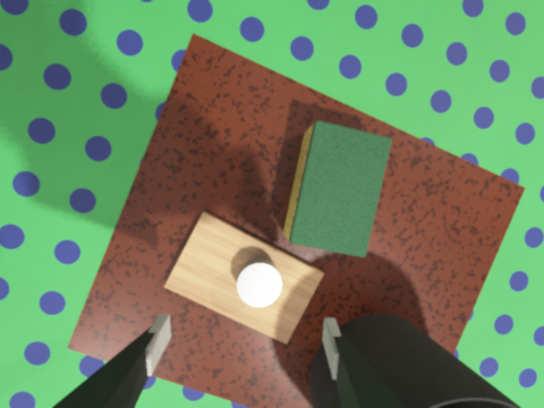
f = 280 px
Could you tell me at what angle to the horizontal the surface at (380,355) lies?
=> approx. 88°
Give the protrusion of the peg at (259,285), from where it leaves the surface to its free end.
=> approx. 1.7 centimetres
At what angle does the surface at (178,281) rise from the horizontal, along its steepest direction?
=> approx. 0°
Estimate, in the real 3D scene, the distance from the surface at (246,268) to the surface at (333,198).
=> approx. 8.2 centimetres
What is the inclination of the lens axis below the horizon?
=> approx. 84°
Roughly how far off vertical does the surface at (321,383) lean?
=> approx. 2°
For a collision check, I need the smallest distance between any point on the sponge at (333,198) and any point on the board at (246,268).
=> approx. 1.3 centimetres
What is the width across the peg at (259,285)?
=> approx. 3.4 centimetres
